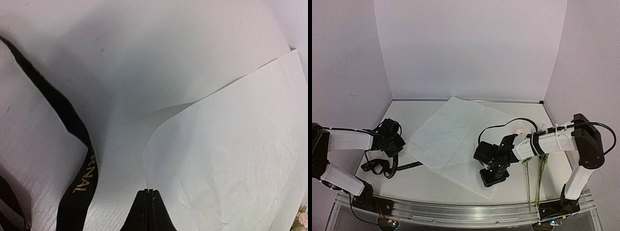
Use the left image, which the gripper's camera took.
1. I'd like the distance from the camera to the paper at (231, 158).
Approximately 7.0 inches.
2. Tell me how far into the scene the black ribbon at (90, 166) sits, measured from the camera.
Approximately 4.6 inches.
3. Is the spot at (272, 52) less than 6 inches from the camera?
No.
4. At what distance from the camera does the spot at (204, 60) appear?
Approximately 6.5 inches.
5. What is the Euclidean distance between the black ribbon at (90, 166) and the paper at (231, 158)?
Approximately 6.2 inches.
6. Give the depth of the spot at (21, 69) relative to the camera.
Approximately 3.9 inches.
7. Depth of the spot at (36, 39) from the viewer?
Approximately 4.1 inches.
8. How far from the camera would you say the spot at (85, 112) is?
Approximately 4.7 inches.
